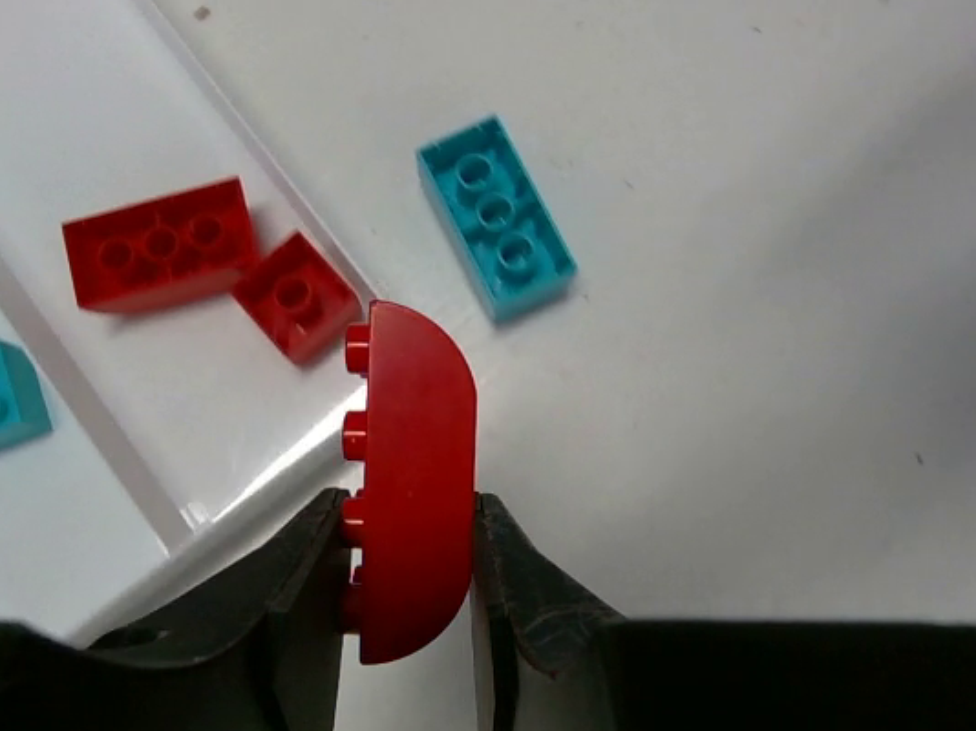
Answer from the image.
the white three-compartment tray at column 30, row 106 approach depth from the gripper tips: 0.188m
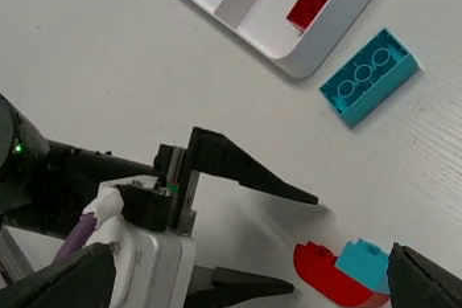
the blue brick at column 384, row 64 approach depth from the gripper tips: 0.217m
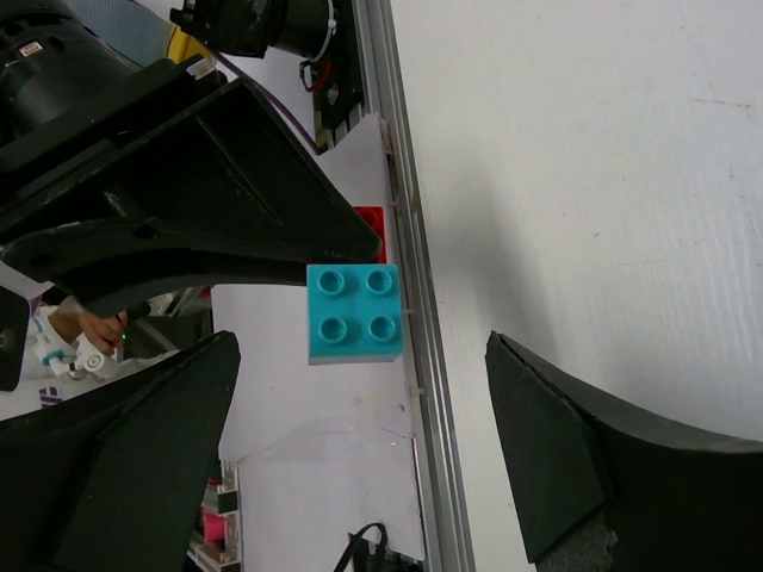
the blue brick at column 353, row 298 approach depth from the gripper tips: 0.015m
